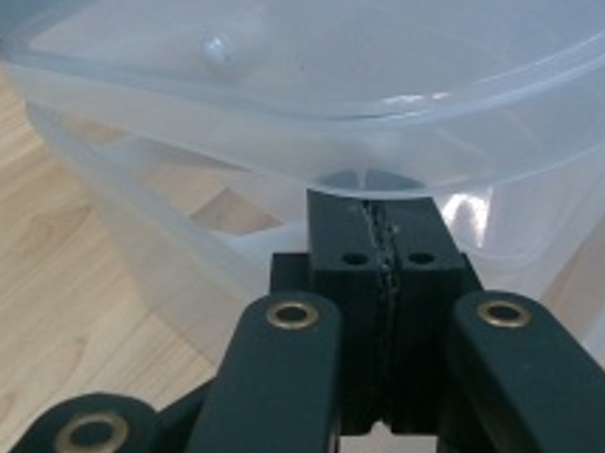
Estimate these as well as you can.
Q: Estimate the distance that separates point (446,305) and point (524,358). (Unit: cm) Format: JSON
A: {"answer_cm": 2.0}
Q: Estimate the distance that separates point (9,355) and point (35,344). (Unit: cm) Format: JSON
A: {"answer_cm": 1.0}
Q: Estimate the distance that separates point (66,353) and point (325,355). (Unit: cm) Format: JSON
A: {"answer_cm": 20.8}
